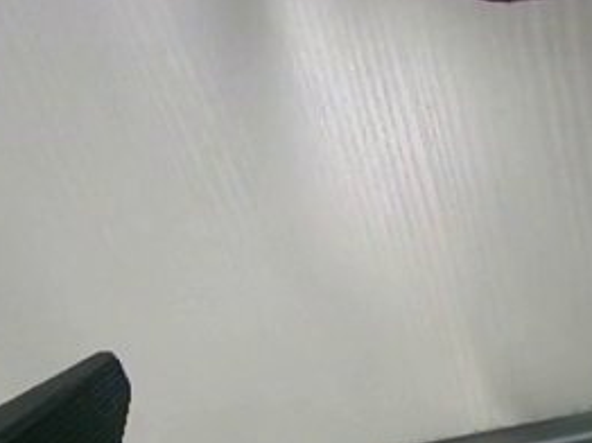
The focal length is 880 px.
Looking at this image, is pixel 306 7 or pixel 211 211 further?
pixel 211 211

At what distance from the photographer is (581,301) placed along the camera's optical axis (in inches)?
12.54

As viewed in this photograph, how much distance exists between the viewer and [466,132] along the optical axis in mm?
296

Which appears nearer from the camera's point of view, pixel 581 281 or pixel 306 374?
pixel 581 281

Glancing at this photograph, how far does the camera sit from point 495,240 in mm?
312

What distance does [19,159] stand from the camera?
12.65 inches

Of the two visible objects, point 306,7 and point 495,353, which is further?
point 495,353

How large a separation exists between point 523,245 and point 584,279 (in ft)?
0.089

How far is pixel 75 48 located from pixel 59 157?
0.132 feet

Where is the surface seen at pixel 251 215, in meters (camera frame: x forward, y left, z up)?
(0.320, 0.015, 0.002)

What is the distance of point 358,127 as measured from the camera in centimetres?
30.0

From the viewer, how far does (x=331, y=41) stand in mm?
289

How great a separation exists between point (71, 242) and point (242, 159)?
0.244 feet

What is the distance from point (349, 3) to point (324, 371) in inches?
5.64

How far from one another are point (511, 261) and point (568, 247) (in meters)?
0.021

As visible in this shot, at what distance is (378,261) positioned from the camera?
12.66 inches

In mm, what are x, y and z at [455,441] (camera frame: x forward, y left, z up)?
(355, -66, -91)

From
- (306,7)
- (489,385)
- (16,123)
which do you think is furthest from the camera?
(489,385)

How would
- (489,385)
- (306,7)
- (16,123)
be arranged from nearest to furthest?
(306,7)
(16,123)
(489,385)

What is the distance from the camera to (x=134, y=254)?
332 mm

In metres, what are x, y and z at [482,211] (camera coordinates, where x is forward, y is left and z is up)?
(0.308, -0.066, 0.003)

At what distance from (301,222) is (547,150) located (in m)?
0.090

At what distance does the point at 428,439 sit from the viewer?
1.165 feet
